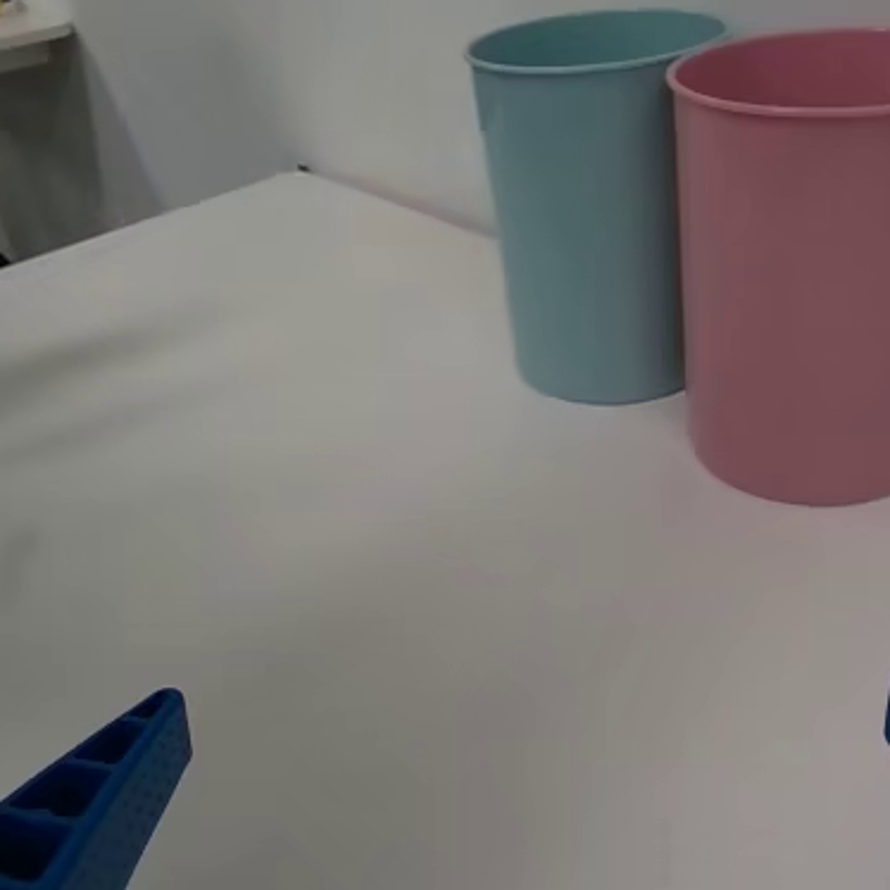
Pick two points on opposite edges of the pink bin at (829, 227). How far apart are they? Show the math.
Actual size: about 26.4 cm
Edge pixels: (838, 32), (838, 503)
Apparent size = 503 - 32 = 471 px
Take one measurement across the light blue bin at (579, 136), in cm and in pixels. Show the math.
Actual size: about 26.2 cm
Edge pixels: (553, 393), (599, 13)
Apparent size = sqrt((599 - 553)^2 + (393 - 13)^2) = 383 px
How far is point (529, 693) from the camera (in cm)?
43.7
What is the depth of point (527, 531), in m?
0.535
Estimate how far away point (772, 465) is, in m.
0.525
